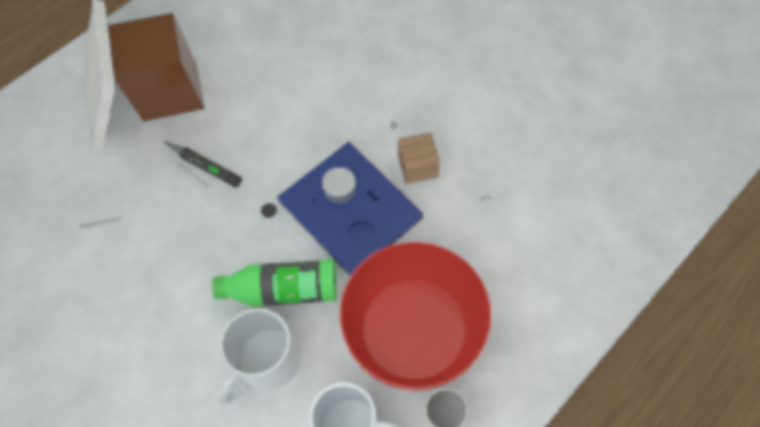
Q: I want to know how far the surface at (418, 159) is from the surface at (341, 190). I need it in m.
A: 0.110
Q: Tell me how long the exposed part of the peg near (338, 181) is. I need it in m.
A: 0.021
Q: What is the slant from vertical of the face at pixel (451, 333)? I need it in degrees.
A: 90
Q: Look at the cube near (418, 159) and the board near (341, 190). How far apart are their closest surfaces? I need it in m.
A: 0.017
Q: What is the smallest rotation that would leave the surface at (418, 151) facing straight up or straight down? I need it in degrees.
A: 0
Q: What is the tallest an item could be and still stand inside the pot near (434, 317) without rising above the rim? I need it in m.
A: 0.073
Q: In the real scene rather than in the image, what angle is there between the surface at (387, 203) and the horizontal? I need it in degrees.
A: 1
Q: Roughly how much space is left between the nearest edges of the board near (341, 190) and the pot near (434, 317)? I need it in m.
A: 0.025
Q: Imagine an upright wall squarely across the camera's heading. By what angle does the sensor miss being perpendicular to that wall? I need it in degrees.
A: 25
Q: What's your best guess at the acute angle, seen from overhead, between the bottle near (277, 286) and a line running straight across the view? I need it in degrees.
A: 3
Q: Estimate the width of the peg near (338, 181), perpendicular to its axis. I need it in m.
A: 0.042
